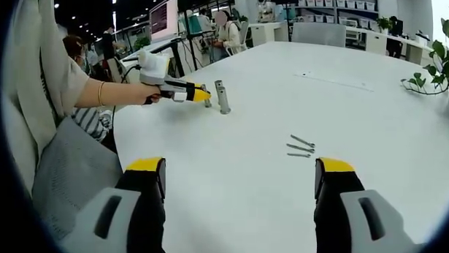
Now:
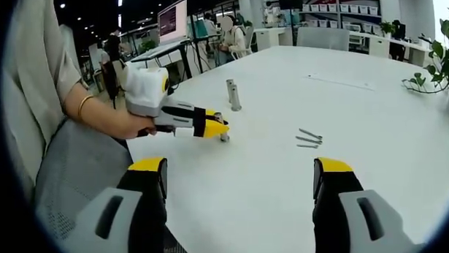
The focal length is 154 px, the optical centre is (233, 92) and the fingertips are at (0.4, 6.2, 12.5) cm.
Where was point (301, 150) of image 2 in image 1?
[292, 159]
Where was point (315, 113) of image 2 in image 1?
[308, 117]
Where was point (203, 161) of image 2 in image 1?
[195, 163]
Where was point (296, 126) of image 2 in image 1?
[288, 131]
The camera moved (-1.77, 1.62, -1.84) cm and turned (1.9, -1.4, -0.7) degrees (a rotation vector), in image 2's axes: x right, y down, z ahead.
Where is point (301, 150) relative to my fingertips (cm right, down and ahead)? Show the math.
Match in image 1: (292, 159)
Lens distortion: significant, but it mostly cancels in the depth
Corrected for the turn = (292, 159) rotated by (-1.9, 1.4, 0.7) degrees = (296, 167)
Parallax in y = 167 - 150 = 17 px
Pixels from centre = 167 - 92 = 75 px
Depth = (focal length * move down - pixels from centre * move ahead) / parallax = (154 * 1.62 - 75 * (-1.84)) / 17 = (249.48 - (-138)) / 17 = 387.48 / 17 = 22.8 cm
Right of the camera ≈ 11.4 cm
Down from the camera ≈ 9.7 cm
From the fingertips = (right, down, depth) - fingertips = (11.4, 9.7, 22.8) - (0.4, 6.2, 12.5) = (11.0, 3.5, 10.3) cm
Between the fingers? no
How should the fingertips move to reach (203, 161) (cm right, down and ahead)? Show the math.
Match in image 1: (195, 163)
Lens distortion: too large to triangulate
Estimated depth ≈ 25.0 cm
Right of the camera ≈ -5.3 cm
Down from the camera ≈ 12.1 cm
From the fingertips = (right, down, depth) - fingertips = (-5.3, 12.1, 25.0) - (0.4, 6.2, 12.5) = (-5.7, 5.9, 12.5) cm
Between the fingers? no
